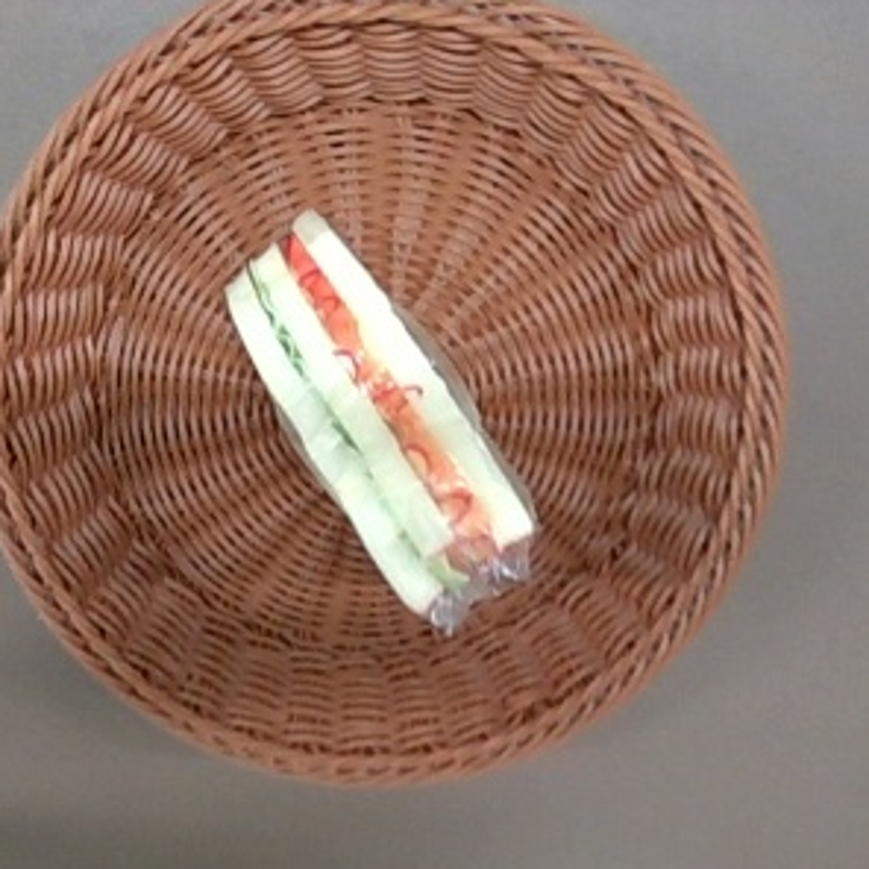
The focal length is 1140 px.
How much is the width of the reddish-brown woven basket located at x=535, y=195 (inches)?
Probably around 11.5 inches.
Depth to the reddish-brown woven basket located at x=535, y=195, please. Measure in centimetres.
That's 42.3 centimetres.
